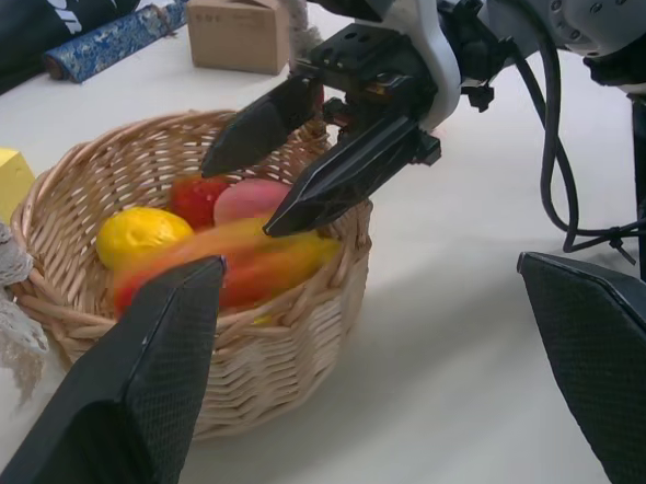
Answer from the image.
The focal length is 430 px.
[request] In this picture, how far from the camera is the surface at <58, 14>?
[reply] 0.624 metres.
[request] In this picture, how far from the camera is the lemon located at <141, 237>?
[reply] 0.274 metres.
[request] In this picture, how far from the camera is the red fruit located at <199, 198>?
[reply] 0.314 metres.
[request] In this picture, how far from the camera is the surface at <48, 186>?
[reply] 0.246 metres.
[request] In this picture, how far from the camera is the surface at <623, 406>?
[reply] 0.068 metres.
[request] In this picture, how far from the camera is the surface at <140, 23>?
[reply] 0.661 metres.
